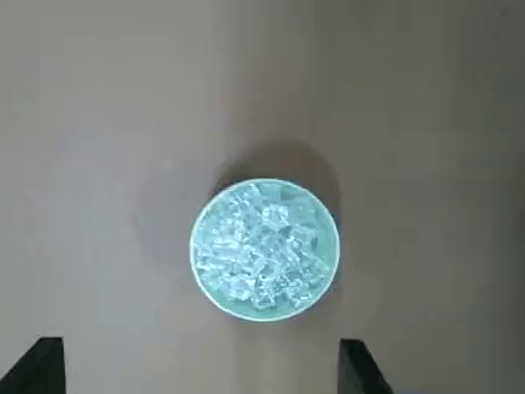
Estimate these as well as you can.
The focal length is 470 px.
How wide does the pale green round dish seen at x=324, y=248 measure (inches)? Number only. 5.3
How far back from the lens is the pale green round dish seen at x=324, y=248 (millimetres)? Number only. 432
